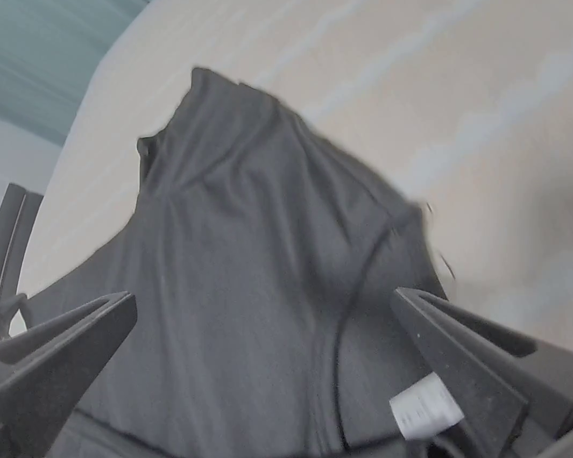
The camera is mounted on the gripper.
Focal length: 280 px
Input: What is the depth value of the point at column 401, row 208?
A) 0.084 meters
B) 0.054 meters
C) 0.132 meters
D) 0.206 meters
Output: C)
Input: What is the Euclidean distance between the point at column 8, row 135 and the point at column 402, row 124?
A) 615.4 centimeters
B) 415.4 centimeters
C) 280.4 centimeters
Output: C)
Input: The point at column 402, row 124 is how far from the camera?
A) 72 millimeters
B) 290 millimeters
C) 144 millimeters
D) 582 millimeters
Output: C)
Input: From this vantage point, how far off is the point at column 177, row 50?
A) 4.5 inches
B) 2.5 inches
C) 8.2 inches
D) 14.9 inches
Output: D)
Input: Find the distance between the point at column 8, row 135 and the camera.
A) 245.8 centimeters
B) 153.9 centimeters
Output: B)
